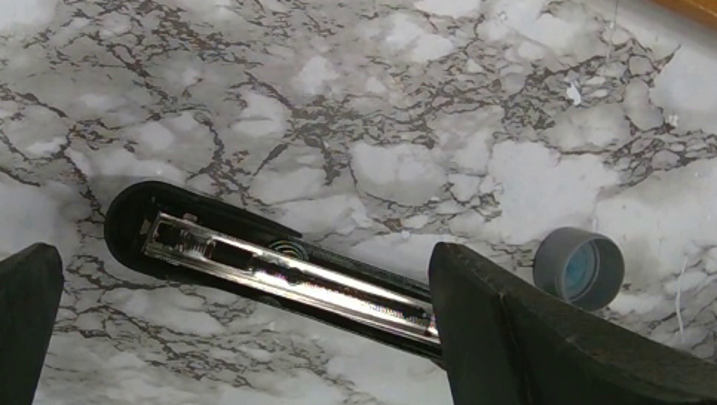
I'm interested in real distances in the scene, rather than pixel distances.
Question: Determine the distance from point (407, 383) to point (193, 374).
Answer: approx. 8.5 centimetres

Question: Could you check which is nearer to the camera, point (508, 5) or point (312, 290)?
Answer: point (312, 290)

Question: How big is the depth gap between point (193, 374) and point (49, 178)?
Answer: approx. 3.0 centimetres

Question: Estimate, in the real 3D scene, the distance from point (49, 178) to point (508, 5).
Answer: approx. 17.8 centimetres

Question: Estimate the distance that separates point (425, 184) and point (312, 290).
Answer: approx. 6.7 centimetres

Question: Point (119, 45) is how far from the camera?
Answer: approx. 19.3 centimetres

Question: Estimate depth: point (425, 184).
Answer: approx. 24.8 centimetres

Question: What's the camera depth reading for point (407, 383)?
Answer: approx. 25.9 centimetres

